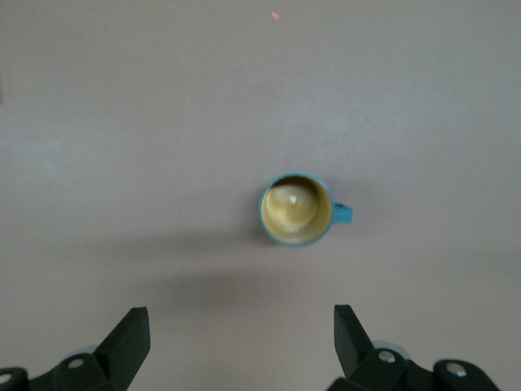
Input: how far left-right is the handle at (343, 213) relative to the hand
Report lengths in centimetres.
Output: Right by 10.2cm
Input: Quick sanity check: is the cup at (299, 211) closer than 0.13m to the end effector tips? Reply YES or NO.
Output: NO
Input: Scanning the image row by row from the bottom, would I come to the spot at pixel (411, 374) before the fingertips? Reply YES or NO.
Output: YES
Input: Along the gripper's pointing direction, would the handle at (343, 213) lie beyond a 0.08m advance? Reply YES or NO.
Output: YES
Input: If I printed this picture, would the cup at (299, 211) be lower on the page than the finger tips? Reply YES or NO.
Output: NO
